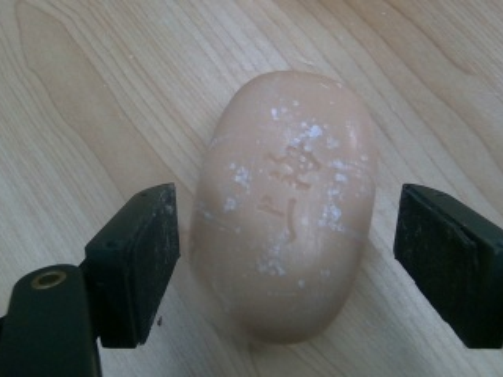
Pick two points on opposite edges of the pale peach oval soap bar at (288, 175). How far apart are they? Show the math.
True span ≈ 7.3 cm
Edge pixels: (261, 339), (305, 74)
Apparent span = √((305 − 261)² + (339 − 74)²) = 269 px
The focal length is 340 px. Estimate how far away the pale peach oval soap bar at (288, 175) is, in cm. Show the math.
Depth = focal length × true span / apparent span = 340 × 7.3 / 269 = 9.2 cm
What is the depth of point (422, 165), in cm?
13.0
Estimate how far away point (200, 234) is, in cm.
8.9
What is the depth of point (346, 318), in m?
0.121
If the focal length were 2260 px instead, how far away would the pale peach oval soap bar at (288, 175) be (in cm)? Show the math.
Depth = focal length × true span / apparent span = 2260 × 7.3 / 269 = 61.3 cm
